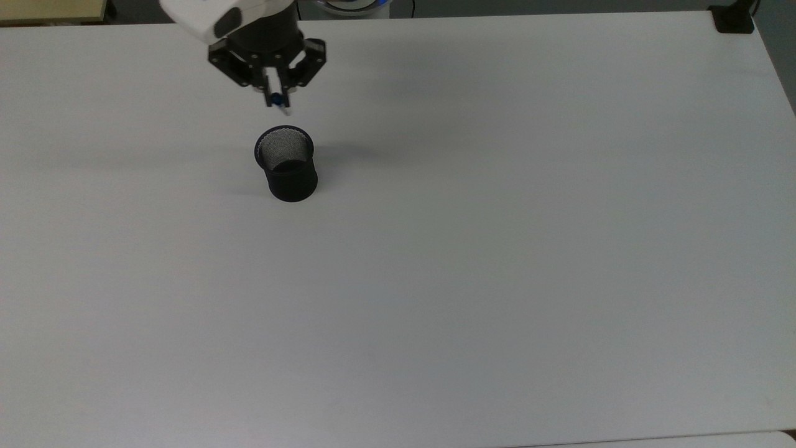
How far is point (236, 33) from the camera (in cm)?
55.5
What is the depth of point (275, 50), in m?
0.574
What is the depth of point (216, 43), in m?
0.614
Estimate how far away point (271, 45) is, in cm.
56.6
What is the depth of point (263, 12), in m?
0.518
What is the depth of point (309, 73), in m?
0.645
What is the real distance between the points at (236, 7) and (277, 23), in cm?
6.1
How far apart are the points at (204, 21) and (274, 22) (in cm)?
7.8
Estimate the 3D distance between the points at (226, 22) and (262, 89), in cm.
17.9
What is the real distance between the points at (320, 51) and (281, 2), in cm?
10.5
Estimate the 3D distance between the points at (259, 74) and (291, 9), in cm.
10.6
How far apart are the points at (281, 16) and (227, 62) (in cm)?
11.1
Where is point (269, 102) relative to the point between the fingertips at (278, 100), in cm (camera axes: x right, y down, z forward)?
-0.8, 0.5, -1.2
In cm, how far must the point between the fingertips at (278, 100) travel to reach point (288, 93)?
3.0
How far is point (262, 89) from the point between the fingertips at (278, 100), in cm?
3.4
